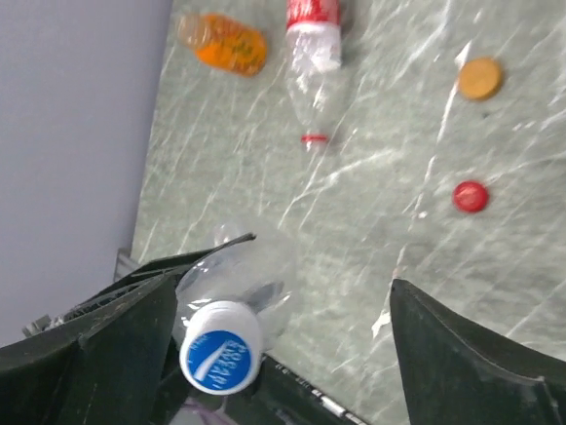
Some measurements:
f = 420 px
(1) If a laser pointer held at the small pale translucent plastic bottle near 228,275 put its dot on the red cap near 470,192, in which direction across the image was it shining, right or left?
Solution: right
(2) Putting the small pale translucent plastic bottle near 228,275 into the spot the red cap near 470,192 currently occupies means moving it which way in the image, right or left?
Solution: right
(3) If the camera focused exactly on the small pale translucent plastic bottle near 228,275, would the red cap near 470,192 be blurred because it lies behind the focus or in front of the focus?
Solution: behind the focus
